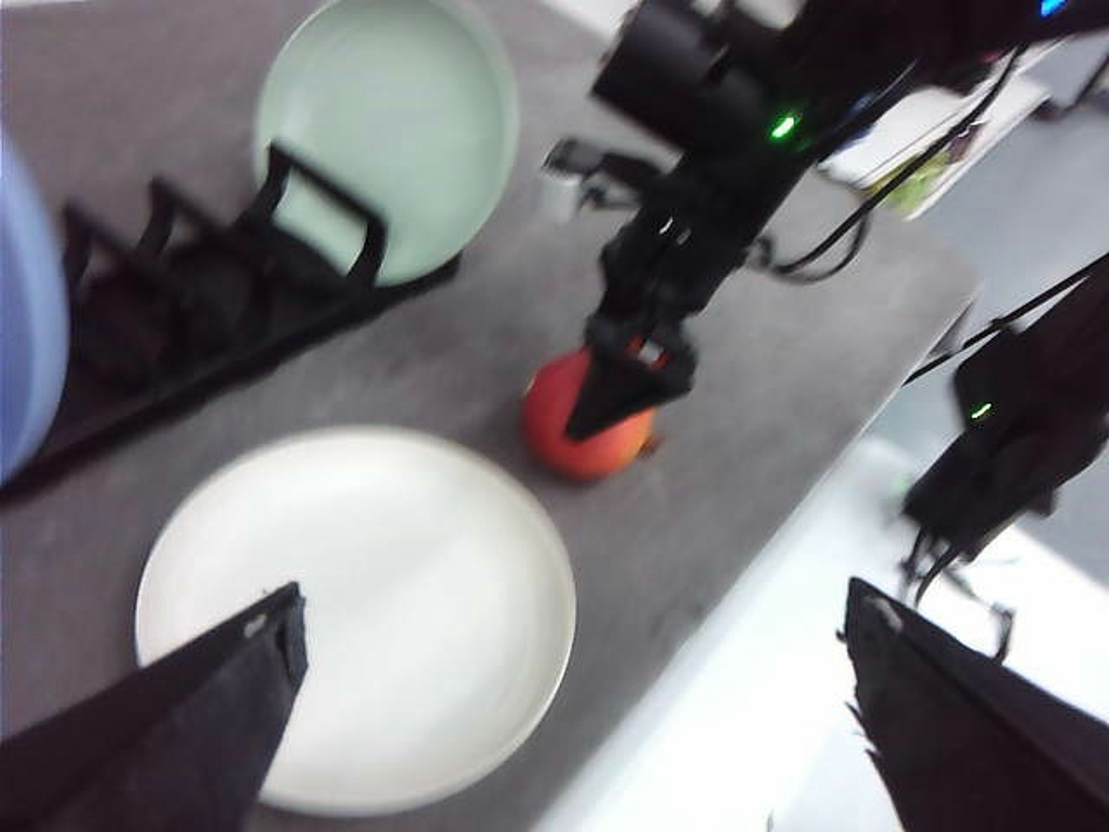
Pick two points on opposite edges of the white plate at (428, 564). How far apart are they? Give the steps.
Real size ~ 20.5 cm
Edges: (234, 464), (500, 763)
Size in the image = sqrt((500 - 234)**2 + (763 - 464)**2) = 400 px
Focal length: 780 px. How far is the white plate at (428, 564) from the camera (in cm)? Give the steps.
Depth = focal length * real size / size in the image = 780 * 20.5 / 400 = 40.0 cm
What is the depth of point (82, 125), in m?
0.605
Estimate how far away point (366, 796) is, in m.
0.337
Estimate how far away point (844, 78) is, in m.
0.336
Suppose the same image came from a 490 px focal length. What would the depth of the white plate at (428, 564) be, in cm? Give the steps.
Depth = focal length * real size / size in the image = 490 * 20.5 / 400 = 25.1 cm
